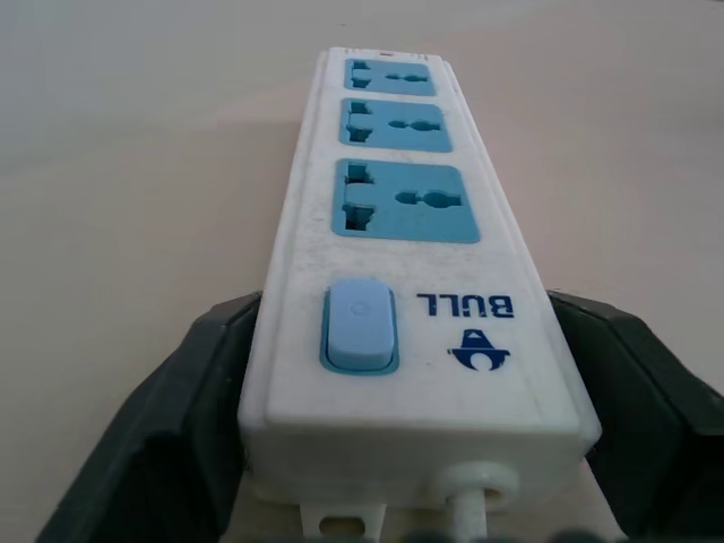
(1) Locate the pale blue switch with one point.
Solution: (361, 328)
